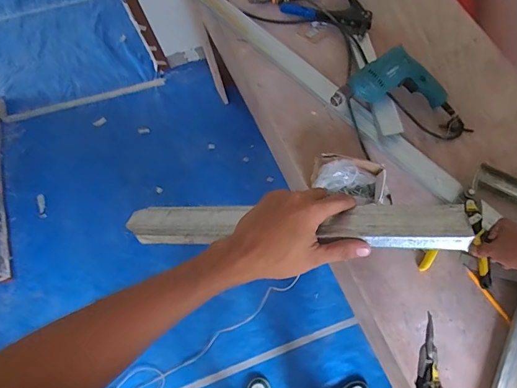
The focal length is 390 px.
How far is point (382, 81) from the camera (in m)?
0.830
